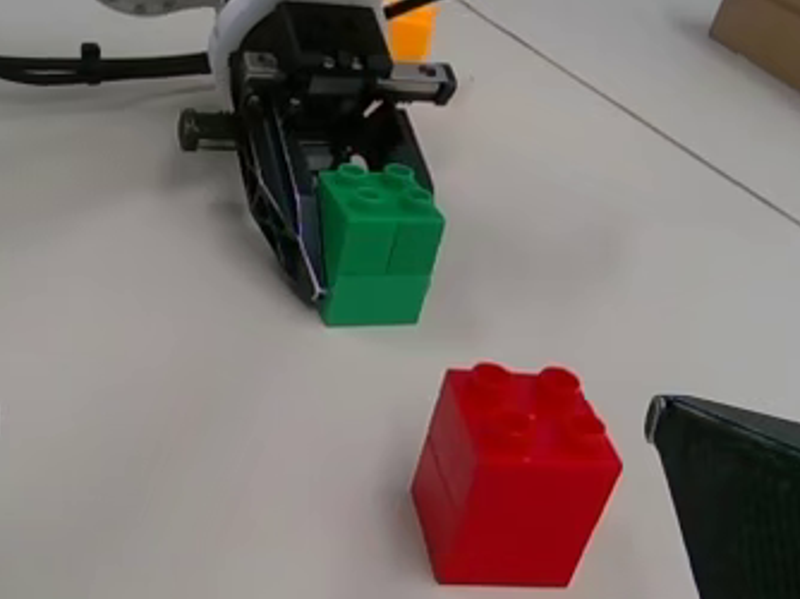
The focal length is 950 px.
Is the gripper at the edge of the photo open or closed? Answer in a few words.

It looks open.

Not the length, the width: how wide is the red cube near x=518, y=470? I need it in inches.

~1.8 inches

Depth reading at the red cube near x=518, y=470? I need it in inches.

~7.4 inches

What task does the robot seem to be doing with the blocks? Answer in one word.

Grasping

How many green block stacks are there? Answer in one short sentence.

There is one green block stack.

